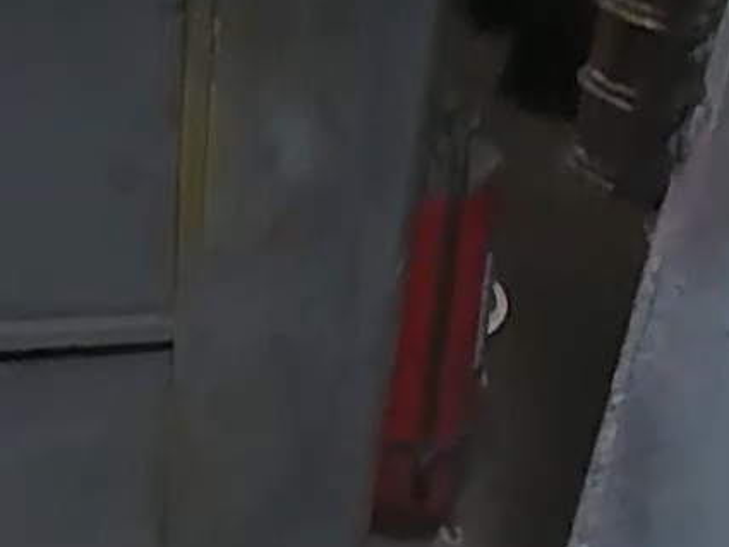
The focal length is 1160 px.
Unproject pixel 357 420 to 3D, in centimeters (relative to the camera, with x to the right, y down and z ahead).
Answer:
(-0.9, 18.8, 147.9)

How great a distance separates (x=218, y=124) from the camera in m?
1.280

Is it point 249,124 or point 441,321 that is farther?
point 441,321

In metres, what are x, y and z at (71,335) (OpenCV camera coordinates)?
(-0.326, 0.069, 1.286)

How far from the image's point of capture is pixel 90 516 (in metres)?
1.432

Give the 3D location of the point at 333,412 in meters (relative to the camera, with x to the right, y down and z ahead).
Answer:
(-0.039, 0.175, 1.463)

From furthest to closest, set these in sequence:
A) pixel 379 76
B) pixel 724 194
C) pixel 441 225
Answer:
pixel 441 225
pixel 379 76
pixel 724 194

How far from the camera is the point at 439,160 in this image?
1.295 meters

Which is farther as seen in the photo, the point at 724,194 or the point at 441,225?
the point at 441,225

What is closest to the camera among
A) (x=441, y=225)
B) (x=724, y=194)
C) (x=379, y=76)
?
(x=724, y=194)

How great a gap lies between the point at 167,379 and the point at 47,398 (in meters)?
0.139

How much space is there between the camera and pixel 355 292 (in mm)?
1362

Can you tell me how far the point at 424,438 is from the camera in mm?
1514

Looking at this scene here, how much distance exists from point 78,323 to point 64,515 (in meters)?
0.282

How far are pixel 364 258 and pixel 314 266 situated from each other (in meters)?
0.059

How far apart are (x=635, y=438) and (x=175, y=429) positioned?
28.76 inches

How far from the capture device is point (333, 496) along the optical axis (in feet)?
5.018

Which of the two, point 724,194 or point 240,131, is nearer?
point 724,194

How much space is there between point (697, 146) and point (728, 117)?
24 millimetres

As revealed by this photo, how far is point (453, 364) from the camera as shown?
4.843 feet

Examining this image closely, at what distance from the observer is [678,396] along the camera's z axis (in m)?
0.762

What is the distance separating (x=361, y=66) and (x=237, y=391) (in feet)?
1.421

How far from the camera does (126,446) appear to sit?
139.8 cm
